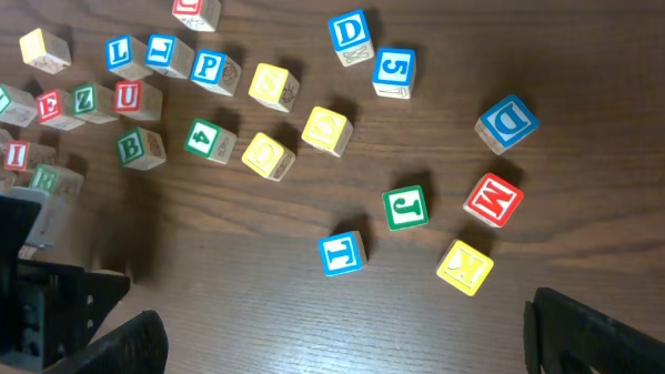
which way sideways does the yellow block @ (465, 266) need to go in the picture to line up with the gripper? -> Left
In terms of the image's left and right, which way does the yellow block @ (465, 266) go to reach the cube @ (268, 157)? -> Left
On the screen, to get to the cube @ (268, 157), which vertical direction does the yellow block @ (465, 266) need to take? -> Up
